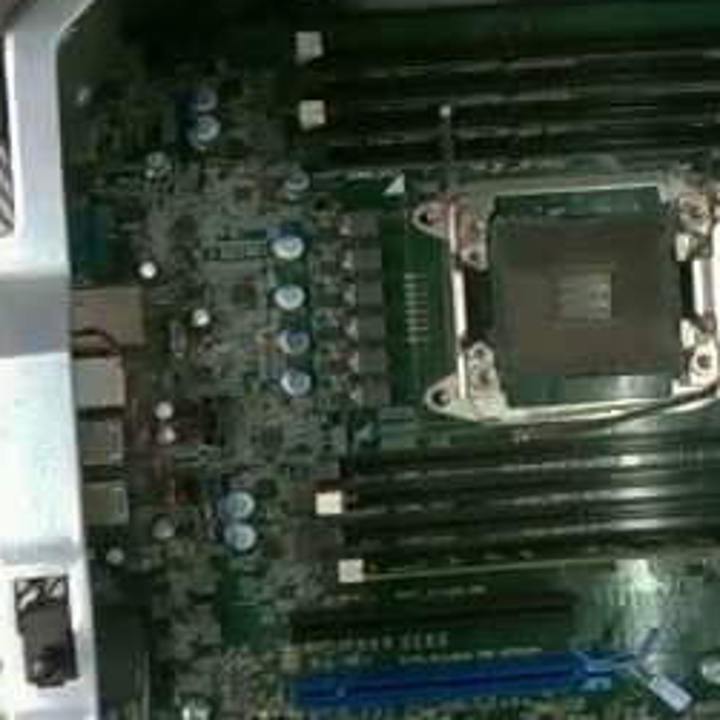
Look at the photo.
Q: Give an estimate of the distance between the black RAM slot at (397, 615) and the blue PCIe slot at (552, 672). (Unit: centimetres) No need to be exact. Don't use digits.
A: five centimetres
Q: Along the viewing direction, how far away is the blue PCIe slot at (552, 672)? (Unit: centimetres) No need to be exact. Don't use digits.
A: thirty-five centimetres
